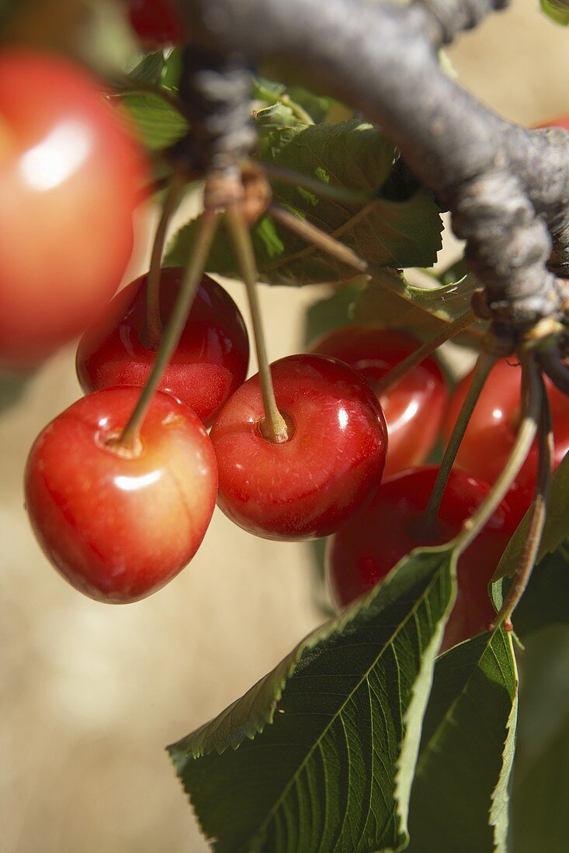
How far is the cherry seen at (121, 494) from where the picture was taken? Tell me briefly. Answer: The camera sees the cherry seen at (121, 494) at a depth of 14.1 centimeters.
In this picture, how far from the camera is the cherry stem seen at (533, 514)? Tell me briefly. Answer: The cherry stem seen at (533, 514) lies at roughly 15.4 centimeters from the camera.
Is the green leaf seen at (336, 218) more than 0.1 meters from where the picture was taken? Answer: yes
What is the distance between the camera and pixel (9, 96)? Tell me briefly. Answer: Pixel (9, 96) is at a depth of 12.4 centimeters.
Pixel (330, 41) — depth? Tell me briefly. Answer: Seen from the camera, pixel (330, 41) lies at a depth of 12.5 centimeters.
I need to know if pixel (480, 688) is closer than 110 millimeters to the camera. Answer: no
